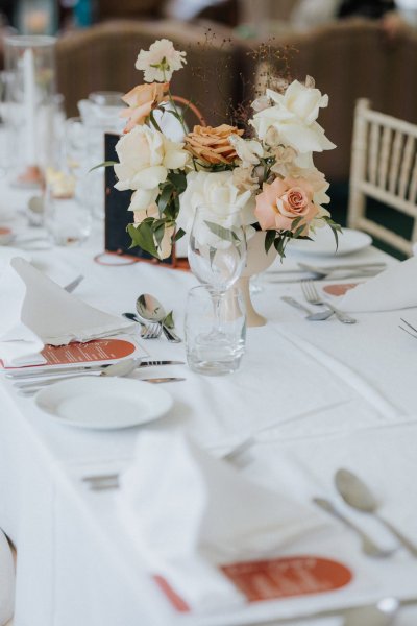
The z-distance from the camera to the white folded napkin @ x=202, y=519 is 1.5m.
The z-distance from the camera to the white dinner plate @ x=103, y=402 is 1.8m.
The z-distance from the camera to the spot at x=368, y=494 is 1.7m.
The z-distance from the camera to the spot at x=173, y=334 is 2.1m.
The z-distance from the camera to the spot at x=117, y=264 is 2.5m.
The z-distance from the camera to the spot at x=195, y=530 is 1.5m.
